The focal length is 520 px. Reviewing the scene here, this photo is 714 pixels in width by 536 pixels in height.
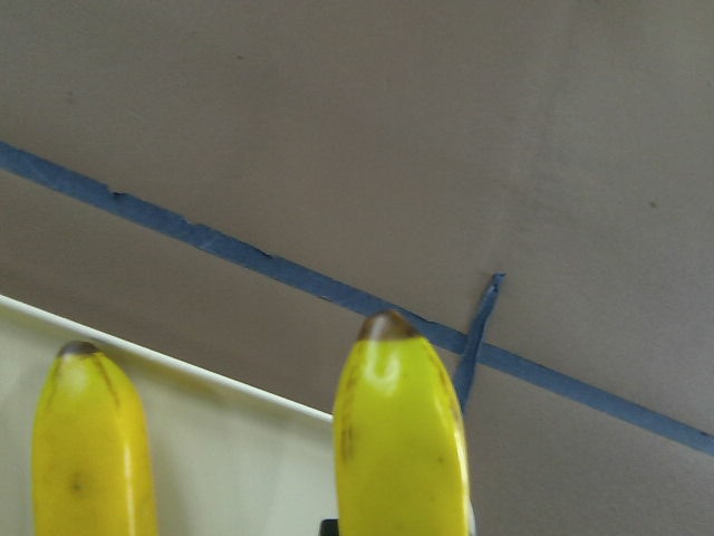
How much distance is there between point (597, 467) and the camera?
0.24 metres

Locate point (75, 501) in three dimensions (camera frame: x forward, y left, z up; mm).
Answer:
(159, 87, -71)

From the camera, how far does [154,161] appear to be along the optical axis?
21.3 centimetres

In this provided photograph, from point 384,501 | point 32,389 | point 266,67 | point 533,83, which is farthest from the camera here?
point 533,83

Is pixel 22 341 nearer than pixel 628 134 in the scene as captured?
Yes

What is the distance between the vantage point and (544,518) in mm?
234

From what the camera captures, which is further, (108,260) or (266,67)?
(266,67)

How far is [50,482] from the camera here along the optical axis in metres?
0.16

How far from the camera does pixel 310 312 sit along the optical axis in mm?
220

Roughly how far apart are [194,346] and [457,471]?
125 mm

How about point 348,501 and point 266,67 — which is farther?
point 266,67

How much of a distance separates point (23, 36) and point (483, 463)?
0.26 m

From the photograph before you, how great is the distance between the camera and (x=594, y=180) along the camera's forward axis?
0.885ft

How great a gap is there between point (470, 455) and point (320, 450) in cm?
6.8

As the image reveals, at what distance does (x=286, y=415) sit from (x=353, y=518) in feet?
0.31

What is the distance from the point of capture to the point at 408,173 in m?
0.24

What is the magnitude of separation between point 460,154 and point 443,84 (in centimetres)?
3.6

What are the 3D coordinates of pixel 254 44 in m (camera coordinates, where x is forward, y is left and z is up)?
(0.232, 0.046, 0.102)

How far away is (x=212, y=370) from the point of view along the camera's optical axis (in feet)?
0.68

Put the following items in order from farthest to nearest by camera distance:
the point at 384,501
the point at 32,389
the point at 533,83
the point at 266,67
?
1. the point at 533,83
2. the point at 266,67
3. the point at 32,389
4. the point at 384,501

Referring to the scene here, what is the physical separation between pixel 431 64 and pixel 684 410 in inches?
8.50

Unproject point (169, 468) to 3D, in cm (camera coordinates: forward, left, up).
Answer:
(19.6, 7.1, -7.5)

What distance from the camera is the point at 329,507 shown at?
0.21 m
